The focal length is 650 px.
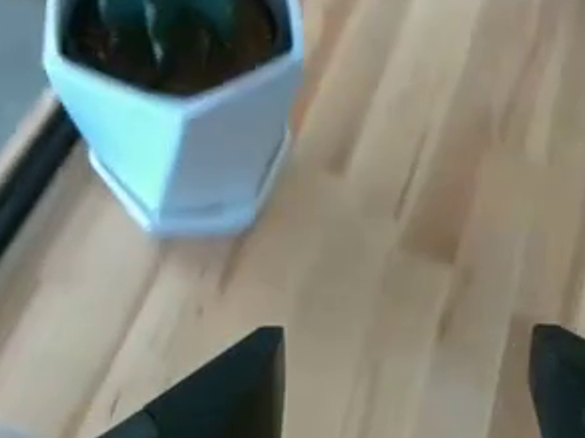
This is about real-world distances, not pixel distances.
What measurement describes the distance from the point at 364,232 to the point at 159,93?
17.1cm

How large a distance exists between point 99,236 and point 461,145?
264 mm

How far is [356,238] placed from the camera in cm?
43.9

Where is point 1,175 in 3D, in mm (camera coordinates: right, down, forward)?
(-188, -28, 443)

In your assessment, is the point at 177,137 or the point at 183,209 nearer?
the point at 177,137

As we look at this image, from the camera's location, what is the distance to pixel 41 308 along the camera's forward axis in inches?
16.14

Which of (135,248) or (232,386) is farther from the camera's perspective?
(135,248)

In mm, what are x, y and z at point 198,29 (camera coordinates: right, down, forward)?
(-46, -95, 337)

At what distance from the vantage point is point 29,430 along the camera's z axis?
372mm

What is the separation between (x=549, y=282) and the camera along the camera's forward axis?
0.42 m

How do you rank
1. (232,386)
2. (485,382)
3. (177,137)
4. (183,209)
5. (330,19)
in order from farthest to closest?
(330,19) → (183,209) → (485,382) → (177,137) → (232,386)

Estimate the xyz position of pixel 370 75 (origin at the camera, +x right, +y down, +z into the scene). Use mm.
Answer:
(63, -114, 518)

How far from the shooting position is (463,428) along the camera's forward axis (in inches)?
14.67

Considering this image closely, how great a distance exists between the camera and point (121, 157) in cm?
38.3

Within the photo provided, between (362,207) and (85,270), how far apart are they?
0.19m

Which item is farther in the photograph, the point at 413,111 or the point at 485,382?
the point at 413,111

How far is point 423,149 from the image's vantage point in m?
0.48

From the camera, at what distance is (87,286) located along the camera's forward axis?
419 mm

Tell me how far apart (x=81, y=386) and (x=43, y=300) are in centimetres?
6.3

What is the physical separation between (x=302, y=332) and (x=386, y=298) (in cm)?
5.9

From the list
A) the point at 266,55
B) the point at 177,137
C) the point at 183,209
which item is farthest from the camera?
the point at 183,209

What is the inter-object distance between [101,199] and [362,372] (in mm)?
209

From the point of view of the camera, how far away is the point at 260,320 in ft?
1.34
